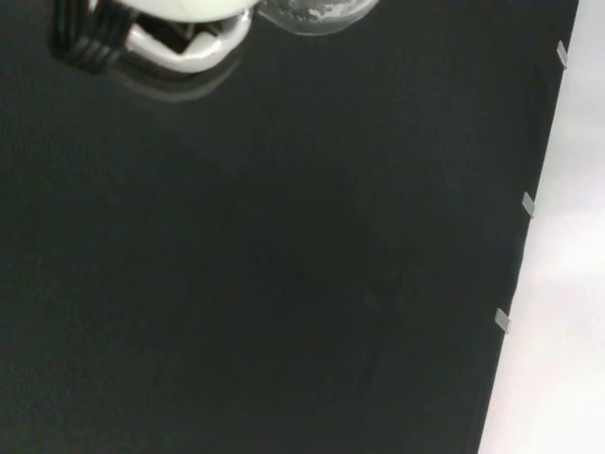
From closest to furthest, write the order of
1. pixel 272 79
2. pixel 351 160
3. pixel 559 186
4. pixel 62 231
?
pixel 62 231
pixel 272 79
pixel 351 160
pixel 559 186

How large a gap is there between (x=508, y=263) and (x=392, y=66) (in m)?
0.35

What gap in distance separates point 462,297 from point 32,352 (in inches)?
19.32

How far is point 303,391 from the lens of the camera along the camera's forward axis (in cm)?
46.3

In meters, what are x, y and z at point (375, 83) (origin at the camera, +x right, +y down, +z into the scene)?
(0.063, -0.130, 0.521)

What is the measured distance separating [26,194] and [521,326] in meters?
0.65

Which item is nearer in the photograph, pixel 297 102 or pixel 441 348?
pixel 297 102

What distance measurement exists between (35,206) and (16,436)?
4.61 inches

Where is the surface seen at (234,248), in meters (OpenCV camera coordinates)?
(-0.049, 0.014, 0.401)

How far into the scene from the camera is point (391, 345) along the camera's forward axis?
1.838 ft

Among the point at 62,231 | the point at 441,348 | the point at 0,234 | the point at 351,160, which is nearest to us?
the point at 0,234

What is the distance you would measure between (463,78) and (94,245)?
1.555 feet

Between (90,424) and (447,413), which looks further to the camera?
(447,413)

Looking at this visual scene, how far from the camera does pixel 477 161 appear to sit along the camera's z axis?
685 mm

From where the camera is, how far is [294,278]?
0.45 m

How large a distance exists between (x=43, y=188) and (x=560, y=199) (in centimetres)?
71.2

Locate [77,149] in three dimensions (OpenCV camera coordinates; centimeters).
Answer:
(-12.2, -4.2, 31.3)

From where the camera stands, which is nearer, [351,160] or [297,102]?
[297,102]

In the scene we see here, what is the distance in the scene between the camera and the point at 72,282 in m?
0.31

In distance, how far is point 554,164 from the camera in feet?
2.76

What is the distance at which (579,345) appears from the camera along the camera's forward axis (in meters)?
0.72

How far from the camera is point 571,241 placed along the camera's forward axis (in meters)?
0.78

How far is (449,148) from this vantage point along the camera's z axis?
63.1 centimetres
